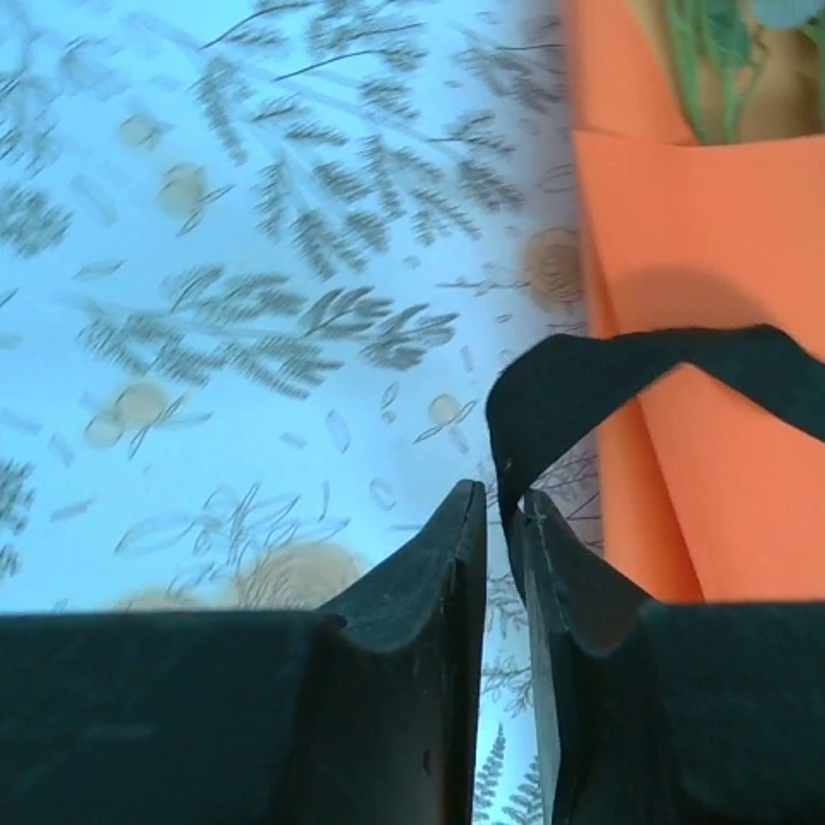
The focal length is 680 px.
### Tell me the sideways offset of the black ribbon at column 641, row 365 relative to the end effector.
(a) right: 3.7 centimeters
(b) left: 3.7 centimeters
a

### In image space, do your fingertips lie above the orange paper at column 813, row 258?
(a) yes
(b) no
b

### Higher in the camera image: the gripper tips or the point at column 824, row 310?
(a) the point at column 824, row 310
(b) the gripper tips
a

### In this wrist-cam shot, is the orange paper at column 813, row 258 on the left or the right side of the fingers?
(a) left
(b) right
b

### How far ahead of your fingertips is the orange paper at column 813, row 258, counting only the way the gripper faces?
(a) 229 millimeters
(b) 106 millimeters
b

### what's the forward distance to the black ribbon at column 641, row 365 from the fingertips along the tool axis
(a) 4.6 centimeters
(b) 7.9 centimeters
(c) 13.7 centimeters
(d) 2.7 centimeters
a

